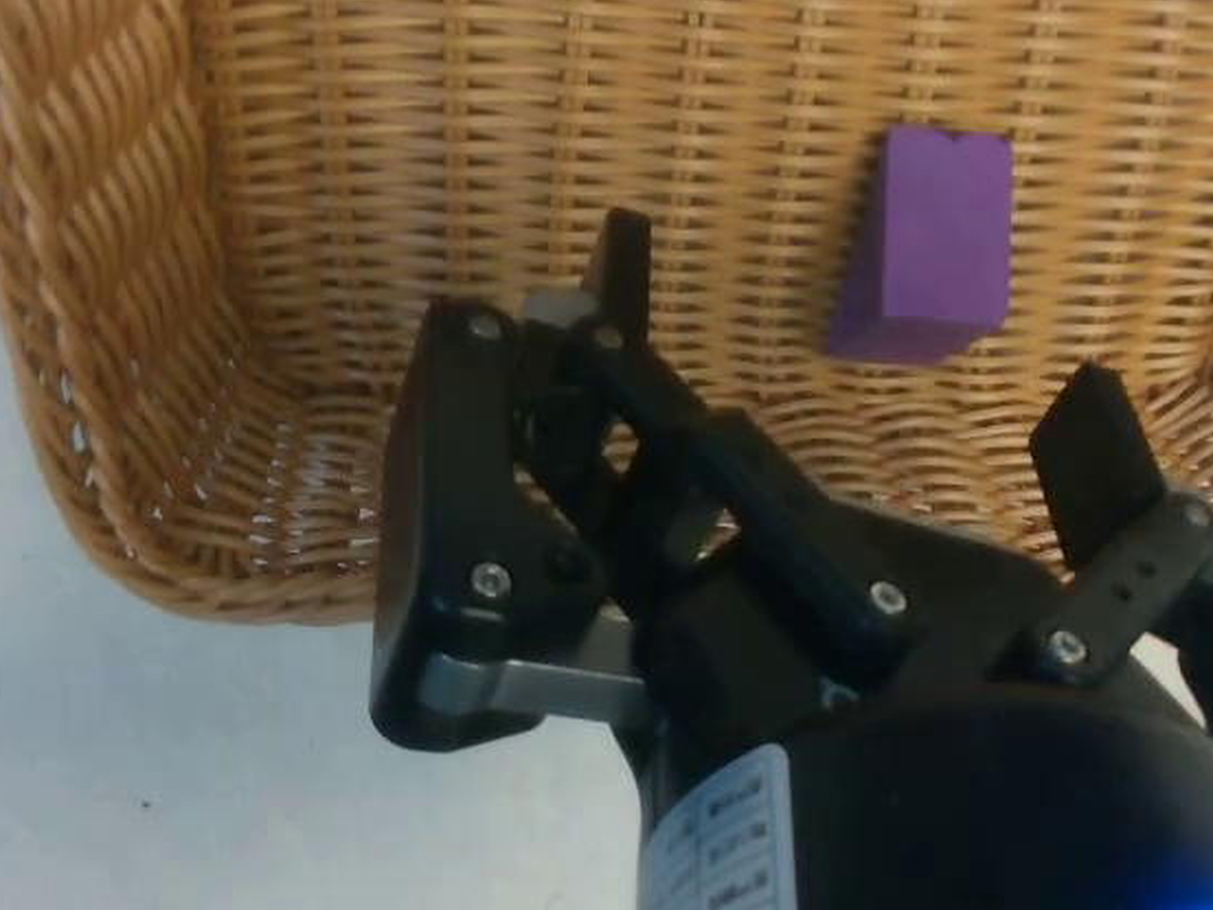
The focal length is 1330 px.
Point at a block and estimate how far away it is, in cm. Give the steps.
Pixel: (928, 242)
Edge pixels: (913, 364), (939, 131)
Size in pixels = sqrt((939 - 913)^2 + (364 - 131)^2) = 234 px
Physical size ≈ 5.4 cm
Distance = focal length * physical size / size in pixels = 1330 * 5.4 / 234 = 30.7 cm
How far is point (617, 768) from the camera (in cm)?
42.7
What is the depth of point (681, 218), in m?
0.30
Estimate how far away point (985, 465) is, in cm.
32.7
